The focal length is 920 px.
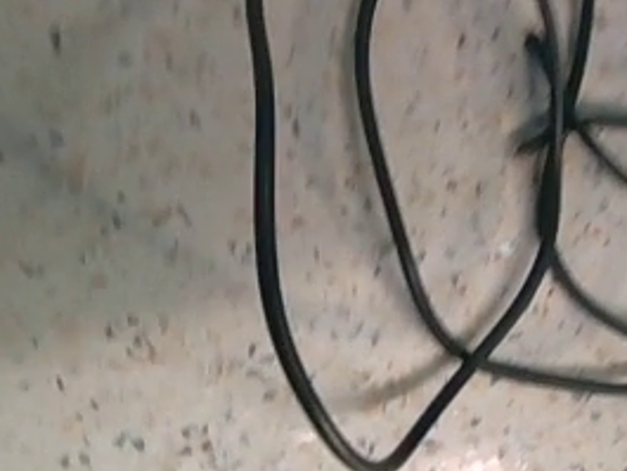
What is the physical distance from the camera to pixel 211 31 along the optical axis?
0.178 m

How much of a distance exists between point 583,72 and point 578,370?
6.9cm

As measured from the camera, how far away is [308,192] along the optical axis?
0.186 metres

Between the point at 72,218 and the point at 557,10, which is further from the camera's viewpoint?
the point at 557,10

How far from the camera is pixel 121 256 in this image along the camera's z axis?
0.567 feet

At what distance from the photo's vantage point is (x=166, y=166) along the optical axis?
176 mm

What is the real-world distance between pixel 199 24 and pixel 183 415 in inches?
2.93

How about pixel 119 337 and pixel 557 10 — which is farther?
pixel 557 10

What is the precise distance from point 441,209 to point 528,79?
0.123ft

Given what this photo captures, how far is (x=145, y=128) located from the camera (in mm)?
174

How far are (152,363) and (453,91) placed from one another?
3.34 inches

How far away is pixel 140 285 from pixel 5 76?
1.75 inches

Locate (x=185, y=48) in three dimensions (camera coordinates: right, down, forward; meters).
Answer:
(-0.024, -0.036, 0.176)

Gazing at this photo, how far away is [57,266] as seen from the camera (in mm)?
169

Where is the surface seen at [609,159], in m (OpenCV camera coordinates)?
(0.068, -0.018, 0.208)

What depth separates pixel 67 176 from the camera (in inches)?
6.65

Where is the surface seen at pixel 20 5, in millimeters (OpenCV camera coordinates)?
(-52, -41, 165)

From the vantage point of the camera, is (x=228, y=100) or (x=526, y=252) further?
(x=526, y=252)

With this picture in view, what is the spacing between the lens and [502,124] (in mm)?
203

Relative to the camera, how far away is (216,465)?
0.181 metres

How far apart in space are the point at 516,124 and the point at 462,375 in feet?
0.188
